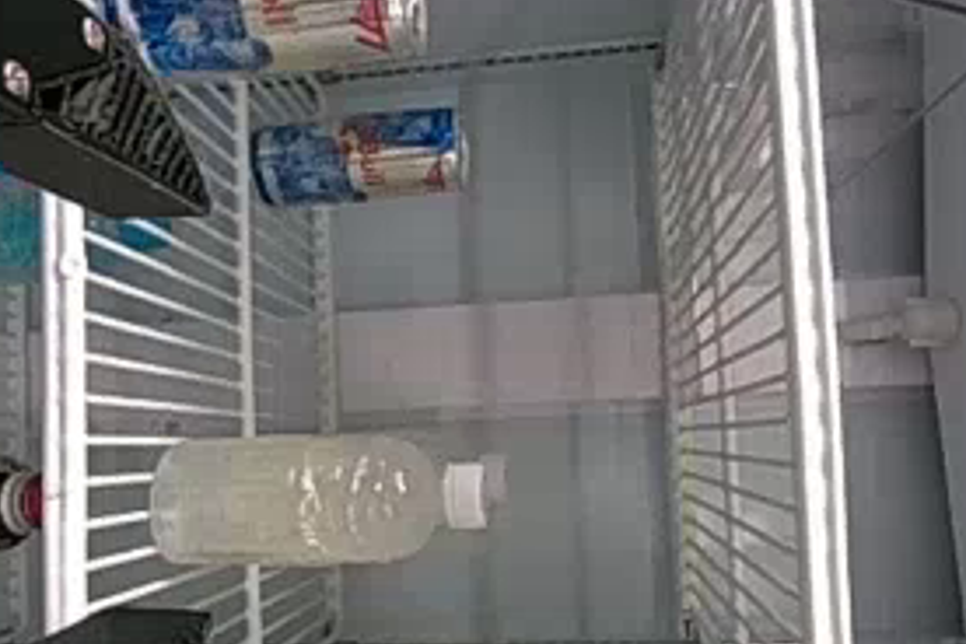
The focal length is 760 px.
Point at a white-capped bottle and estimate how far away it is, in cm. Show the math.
Position in the image: (292, 502)
Edge pixels: (151, 506), (501, 495)
Apparent size = √((501 − 151)² + (506 − 495)²) = 350 px
True size ≈ 15.7 cm
Distance = focal length × true size ÷ apparent size = 760 × 15.7 ÷ 350 = 34.1 cm
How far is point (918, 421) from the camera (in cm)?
57.4
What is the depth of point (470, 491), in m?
0.34
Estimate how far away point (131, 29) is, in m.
0.33
